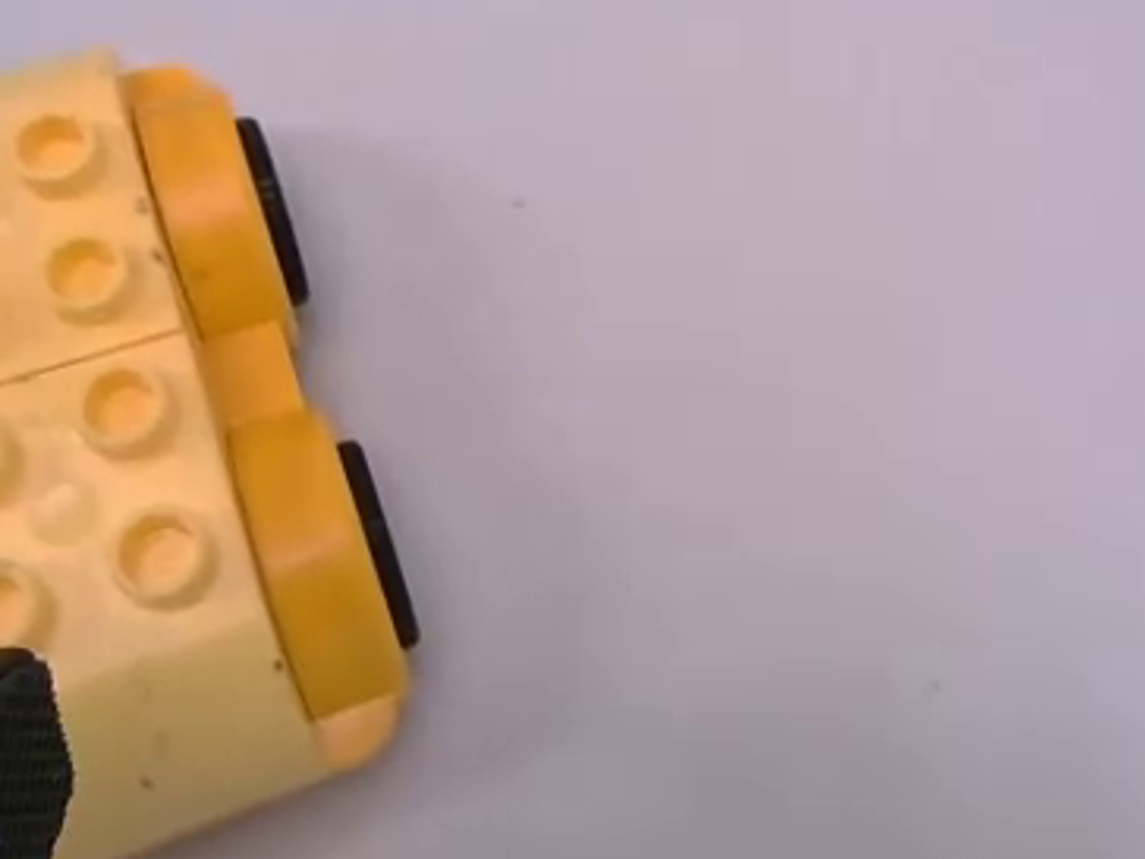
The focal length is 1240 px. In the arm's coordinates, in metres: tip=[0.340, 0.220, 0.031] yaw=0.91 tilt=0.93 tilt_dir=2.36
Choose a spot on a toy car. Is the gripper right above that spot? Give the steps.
Toy car: pixel (26, 291)
Going straight down, the gripper lands at: (566, 779)
Gap right in the image ≈ -0.063 m
Gap up in the image ≈ 0.046 m
Image right, in the arm's axes = (cos(yaw), sin(yaw)) = (cos(0.91), sin(0.91)) = (0.614, 0.790)
Image up, in the arm's axes = (-sin(yaw), cos(yaw)) = (-0.790, 0.614)
Move = gap right · image right + gap up · image up = -0.063 · (0.614, 0.790) + 0.046 · (-0.790, 0.614) = (-0.075, -0.022) m
Target = tip + move = (0.340, 0.220) + (-0.075, -0.022) = (0.265, 0.198) m
Distance to move = √((-0.075)² + (-0.022)²) = 0.078 m
Lined up (within 0.02 m)? 0.078 ≥ 0.02, so no
